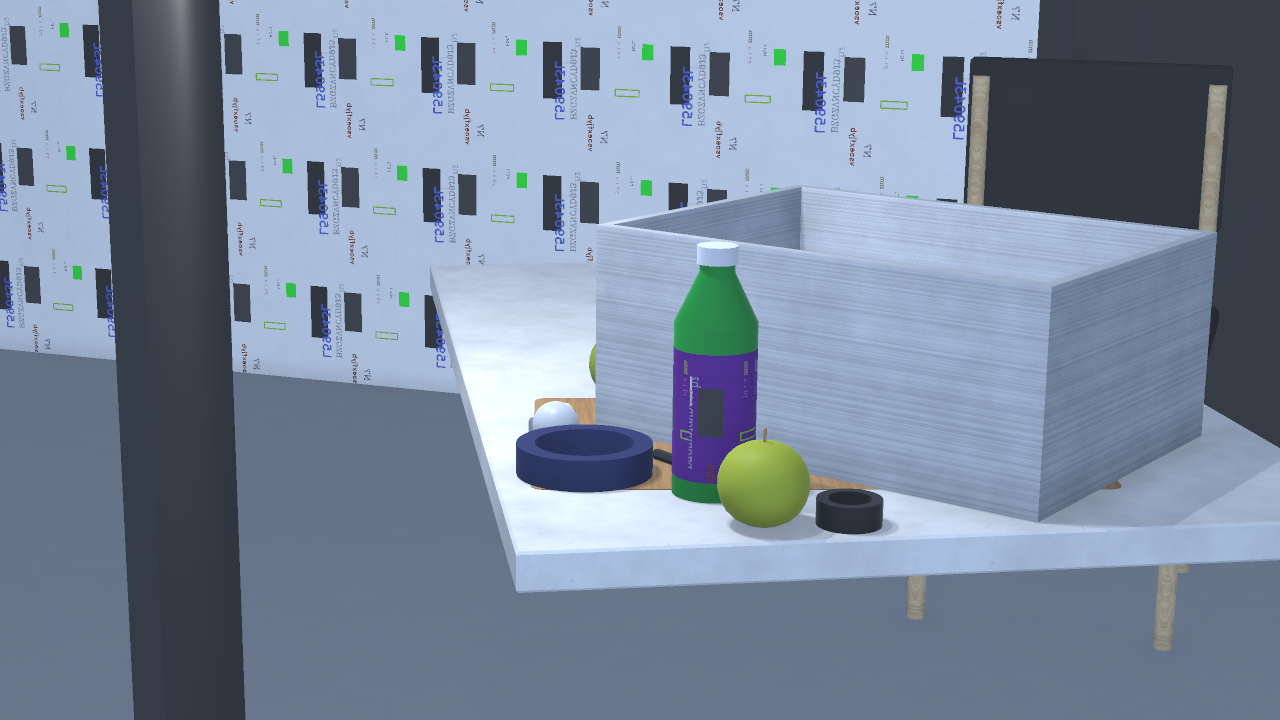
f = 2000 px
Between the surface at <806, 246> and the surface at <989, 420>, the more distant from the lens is the surface at <806, 246>.
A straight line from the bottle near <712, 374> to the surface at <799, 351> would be 0.4 ft long.
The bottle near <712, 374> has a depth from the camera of 4.7 ft.
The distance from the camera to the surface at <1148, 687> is 9.5 ft.
